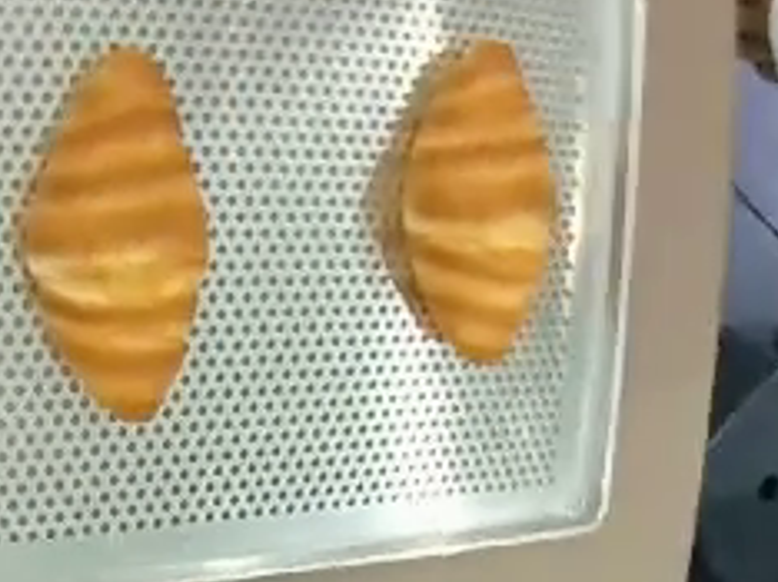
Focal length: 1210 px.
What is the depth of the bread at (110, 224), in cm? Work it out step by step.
Real size ≈ 13.3 cm
Endpoints: (77, 89), (157, 411)
Size in pixels = √((157 − 77)² + (411 − 89)²) = 332 px
Distance = focal length × real size / size in pixels = 1210 × 13.3 / 332 = 48.5 cm
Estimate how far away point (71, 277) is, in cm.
45.0
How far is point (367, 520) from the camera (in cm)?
57.2
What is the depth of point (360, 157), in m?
0.527
